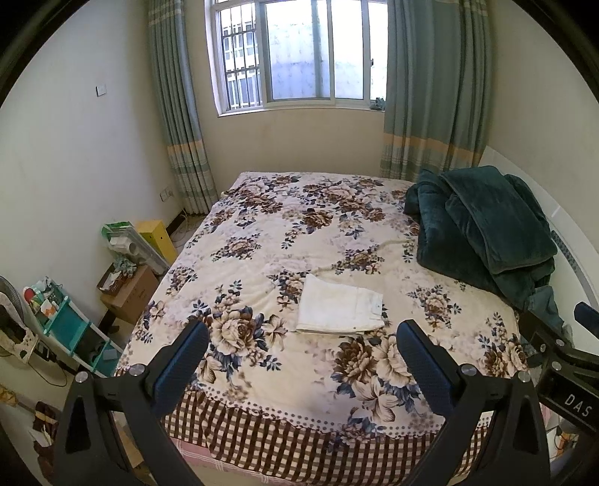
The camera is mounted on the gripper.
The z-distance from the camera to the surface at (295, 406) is 53.7cm.
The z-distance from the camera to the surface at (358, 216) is 119.2cm.
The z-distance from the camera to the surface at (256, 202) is 134.8cm.
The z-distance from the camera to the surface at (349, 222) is 115.5cm.
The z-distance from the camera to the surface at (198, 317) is 76.9cm.
